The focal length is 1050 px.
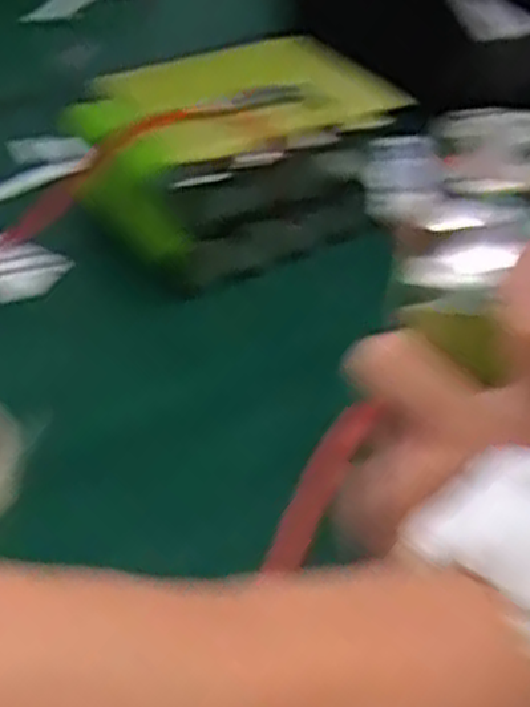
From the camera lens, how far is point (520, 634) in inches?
6.33

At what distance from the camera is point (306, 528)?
1.166ft

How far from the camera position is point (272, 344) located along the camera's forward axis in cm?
52.2

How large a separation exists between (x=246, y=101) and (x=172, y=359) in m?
0.152

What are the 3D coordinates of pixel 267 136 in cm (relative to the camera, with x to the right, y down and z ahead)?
(0.1, -11.6, 56.7)

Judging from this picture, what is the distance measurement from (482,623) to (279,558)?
0.650 feet

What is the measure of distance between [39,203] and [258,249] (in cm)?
15.5

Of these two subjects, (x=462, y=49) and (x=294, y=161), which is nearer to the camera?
(x=294, y=161)

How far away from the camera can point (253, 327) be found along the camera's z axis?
0.533 meters

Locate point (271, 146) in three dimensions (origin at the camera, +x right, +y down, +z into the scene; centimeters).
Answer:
(0.3, -11.0, 56.5)

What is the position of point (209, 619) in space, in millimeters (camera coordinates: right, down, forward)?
(-9, 41, 159)

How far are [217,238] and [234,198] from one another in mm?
23

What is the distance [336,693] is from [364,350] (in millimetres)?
192

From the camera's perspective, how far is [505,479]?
0.618 feet

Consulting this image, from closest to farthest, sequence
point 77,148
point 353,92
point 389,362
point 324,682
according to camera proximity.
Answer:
point 324,682, point 389,362, point 353,92, point 77,148

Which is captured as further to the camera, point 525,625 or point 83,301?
point 83,301

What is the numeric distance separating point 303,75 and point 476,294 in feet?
1.078

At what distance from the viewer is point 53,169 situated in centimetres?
67.4

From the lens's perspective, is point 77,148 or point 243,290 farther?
point 77,148

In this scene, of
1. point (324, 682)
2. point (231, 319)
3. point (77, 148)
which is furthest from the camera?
point (77, 148)

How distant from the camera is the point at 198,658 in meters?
0.147

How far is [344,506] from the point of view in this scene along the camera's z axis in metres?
0.346

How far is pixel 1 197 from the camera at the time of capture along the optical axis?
2.170ft
